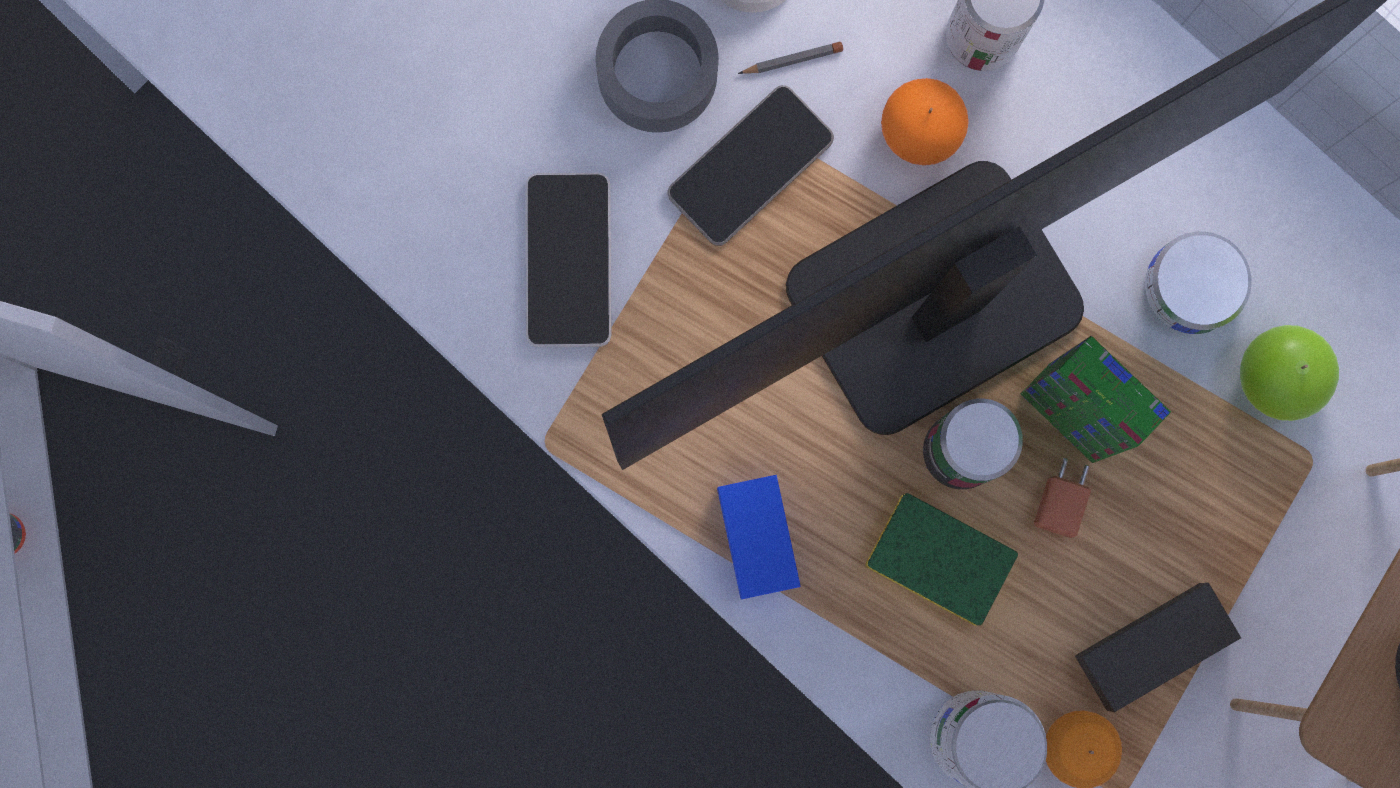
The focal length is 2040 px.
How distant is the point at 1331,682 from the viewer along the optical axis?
4.898ft

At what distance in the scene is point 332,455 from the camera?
2.627 m

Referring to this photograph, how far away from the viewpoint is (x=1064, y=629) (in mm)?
1734

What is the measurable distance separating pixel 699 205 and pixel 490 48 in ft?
0.758

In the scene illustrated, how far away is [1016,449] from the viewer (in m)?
1.627

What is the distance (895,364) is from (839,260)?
10.2cm

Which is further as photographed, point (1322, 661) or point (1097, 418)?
point (1322, 661)

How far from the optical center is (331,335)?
2.644 m

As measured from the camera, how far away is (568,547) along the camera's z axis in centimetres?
261.9

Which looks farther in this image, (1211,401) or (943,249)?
(1211,401)

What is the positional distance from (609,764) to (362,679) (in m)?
0.332

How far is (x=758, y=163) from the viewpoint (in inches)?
69.50

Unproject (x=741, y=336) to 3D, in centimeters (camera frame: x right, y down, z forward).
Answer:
(2.5, -3.5, 124.8)

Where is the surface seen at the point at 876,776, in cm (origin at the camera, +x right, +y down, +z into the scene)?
(22.4, 48.6, 259.3)

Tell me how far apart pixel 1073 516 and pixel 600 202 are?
0.484m

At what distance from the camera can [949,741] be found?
63.56 inches

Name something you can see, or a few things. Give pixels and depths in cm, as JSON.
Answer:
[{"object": "sponge", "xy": [941, 559], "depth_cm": 171.2}, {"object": "pencil", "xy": [795, 58], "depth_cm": 177.8}]
